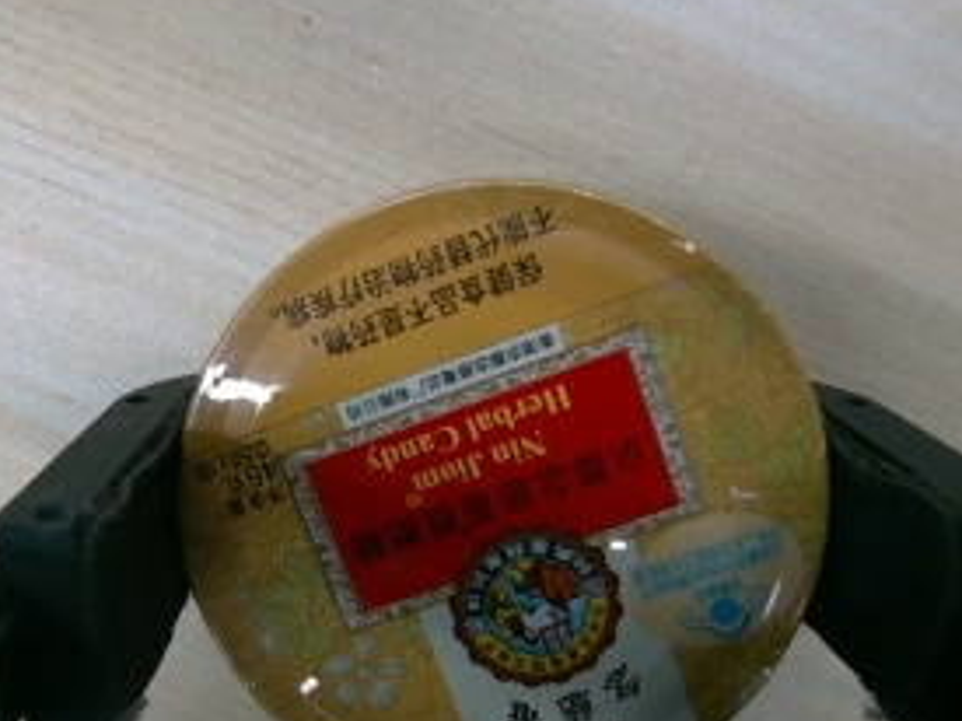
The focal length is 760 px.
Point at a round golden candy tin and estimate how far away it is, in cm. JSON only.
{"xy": [505, 484], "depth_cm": 8.4}
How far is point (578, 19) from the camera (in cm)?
9.7
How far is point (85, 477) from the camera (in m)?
0.069
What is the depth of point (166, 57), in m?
0.099
